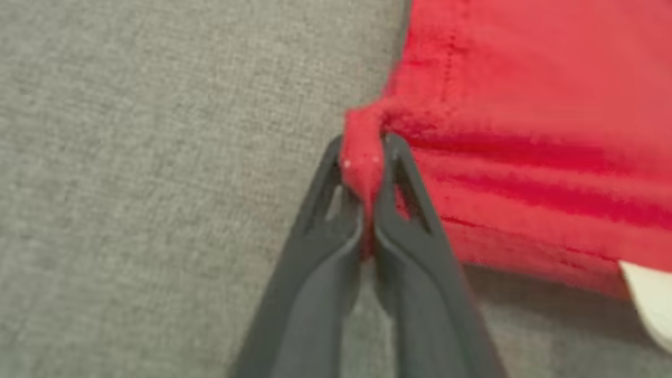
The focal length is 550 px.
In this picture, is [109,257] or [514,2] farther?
[514,2]

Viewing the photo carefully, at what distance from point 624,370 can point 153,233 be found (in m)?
0.11

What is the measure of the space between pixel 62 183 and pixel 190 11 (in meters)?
0.06

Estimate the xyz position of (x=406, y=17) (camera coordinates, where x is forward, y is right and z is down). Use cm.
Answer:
(17.5, 2.4, -5.8)

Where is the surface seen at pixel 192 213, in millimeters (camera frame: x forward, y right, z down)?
(116, -30, 5)

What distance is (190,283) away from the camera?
4.26 inches

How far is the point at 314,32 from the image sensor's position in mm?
157

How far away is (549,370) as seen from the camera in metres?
0.12

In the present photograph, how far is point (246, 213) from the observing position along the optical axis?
11.9 centimetres

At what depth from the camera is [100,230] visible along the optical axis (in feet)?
0.36

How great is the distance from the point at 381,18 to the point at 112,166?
3.80 inches

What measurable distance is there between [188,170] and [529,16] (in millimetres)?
122

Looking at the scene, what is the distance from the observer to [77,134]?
118 millimetres

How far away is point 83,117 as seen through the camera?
12.1 cm

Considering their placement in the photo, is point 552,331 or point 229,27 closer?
point 552,331

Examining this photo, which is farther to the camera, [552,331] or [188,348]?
[552,331]

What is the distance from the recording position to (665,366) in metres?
0.13
